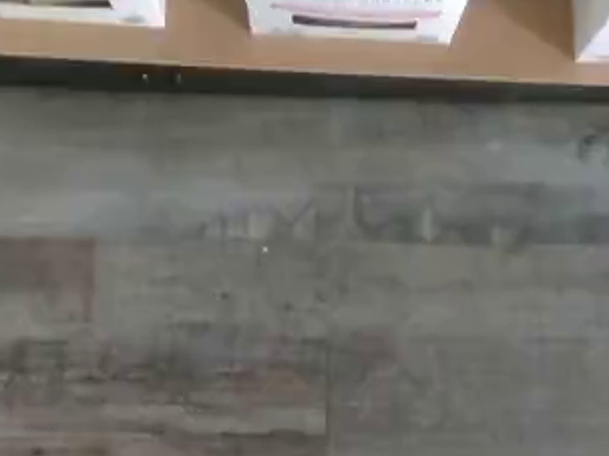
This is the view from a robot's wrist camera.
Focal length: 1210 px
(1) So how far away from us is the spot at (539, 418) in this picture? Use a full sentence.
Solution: From the lens, the spot at (539, 418) is about 76.5 cm away.
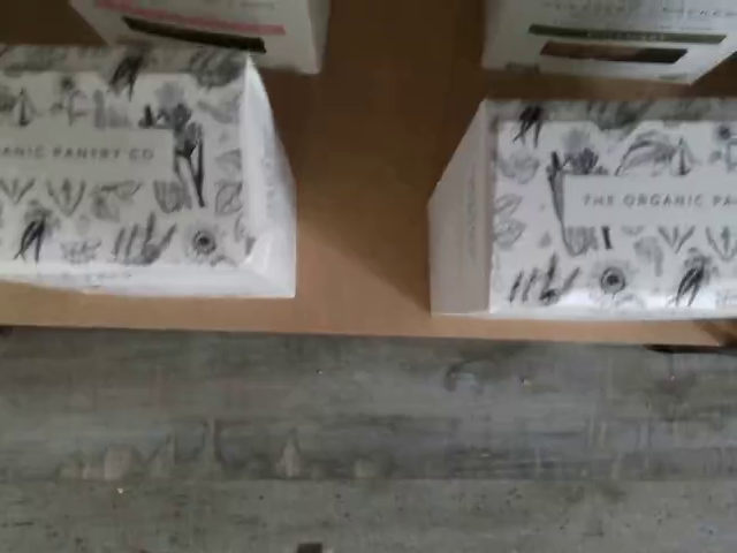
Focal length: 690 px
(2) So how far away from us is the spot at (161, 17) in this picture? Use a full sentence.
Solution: From the lens, the spot at (161, 17) is about 33.7 cm away.
